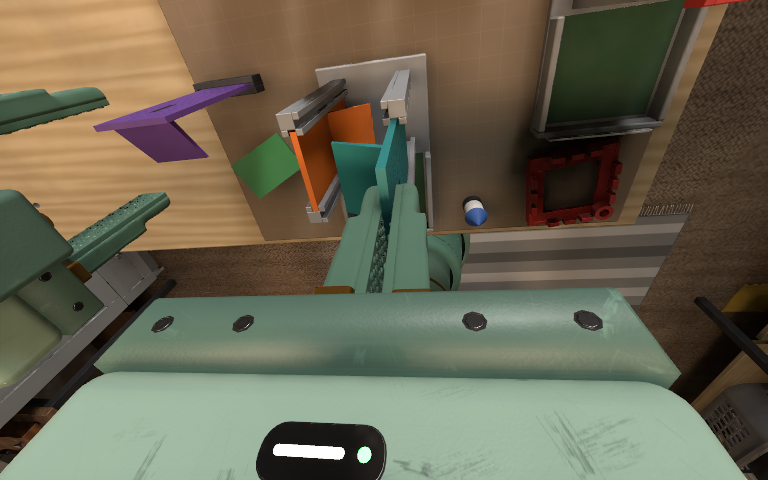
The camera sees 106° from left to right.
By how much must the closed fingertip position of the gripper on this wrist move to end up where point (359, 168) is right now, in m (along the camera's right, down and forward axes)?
(-0.019, -0.021, 0.016)

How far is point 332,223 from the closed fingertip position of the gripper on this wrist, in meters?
0.269

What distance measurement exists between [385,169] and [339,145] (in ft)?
0.213

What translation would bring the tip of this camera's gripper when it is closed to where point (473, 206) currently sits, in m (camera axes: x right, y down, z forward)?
(0.101, -0.020, 0.194)

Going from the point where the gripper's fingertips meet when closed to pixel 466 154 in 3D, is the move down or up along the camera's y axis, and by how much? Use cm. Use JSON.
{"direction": "up", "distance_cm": 7.8}

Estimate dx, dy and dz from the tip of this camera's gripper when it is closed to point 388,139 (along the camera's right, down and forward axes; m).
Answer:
(-0.003, -0.029, -0.009)

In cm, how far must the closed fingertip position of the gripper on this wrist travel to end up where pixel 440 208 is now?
23.9

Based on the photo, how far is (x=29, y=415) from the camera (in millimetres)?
1122

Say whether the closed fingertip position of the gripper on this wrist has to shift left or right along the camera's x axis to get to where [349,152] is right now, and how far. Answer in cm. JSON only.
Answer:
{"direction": "left", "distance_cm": 2.4}

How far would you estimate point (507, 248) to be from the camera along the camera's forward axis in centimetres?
137.9

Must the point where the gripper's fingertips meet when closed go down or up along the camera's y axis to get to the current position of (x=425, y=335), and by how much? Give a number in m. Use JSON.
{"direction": "down", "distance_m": 0.038}

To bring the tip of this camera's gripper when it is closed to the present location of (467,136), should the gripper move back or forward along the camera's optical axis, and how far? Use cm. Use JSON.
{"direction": "forward", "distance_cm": 17.3}

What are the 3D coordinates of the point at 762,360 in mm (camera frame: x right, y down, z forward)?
(1519, 483, 1174)

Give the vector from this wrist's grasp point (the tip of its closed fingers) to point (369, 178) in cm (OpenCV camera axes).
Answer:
(-1.3, -1.5, 1.5)

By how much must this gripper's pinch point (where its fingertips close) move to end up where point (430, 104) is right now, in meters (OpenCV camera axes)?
(0.044, -0.123, 0.157)

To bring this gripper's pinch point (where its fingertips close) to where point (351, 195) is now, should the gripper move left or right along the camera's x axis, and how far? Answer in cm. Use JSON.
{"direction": "left", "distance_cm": 2.5}

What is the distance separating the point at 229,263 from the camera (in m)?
1.614

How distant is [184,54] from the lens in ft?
0.991

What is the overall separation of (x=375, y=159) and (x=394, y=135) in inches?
0.62

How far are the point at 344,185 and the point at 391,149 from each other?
0.179 ft
